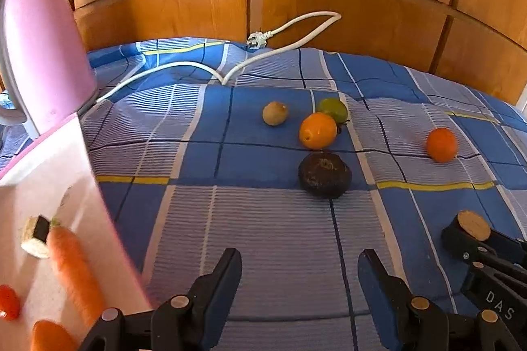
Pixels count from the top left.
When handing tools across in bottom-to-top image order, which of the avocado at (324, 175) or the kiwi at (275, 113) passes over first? the avocado
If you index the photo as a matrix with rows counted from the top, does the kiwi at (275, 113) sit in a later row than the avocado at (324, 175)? no
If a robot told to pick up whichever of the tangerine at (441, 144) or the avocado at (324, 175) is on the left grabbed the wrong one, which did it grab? the tangerine
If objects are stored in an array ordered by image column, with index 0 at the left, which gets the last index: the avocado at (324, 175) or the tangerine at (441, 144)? the tangerine
